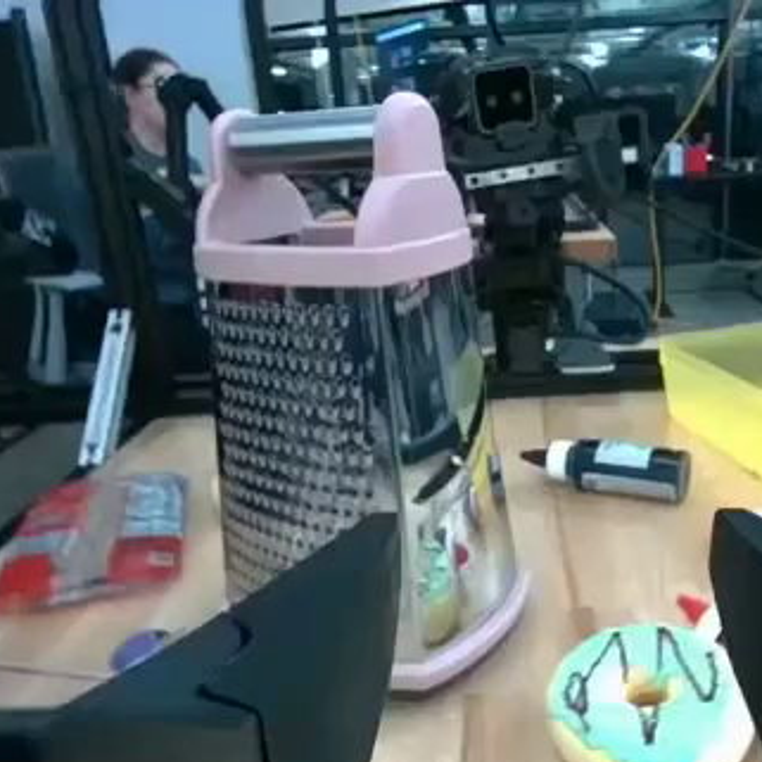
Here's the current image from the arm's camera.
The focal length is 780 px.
Hand cam up/down from the tool axis for the frosted donut @ [651, 725]:
Down.
TCP approach distance the bottle @ [597, 464]:
0.391m.
depth of the frosted donut @ [651, 725]:
0.291m.
left/right shift for the bottle @ [597, 464]:
Right by 0.055m.
lateral move to align with the frosted donut @ [651, 725]:
Right by 0.046m.
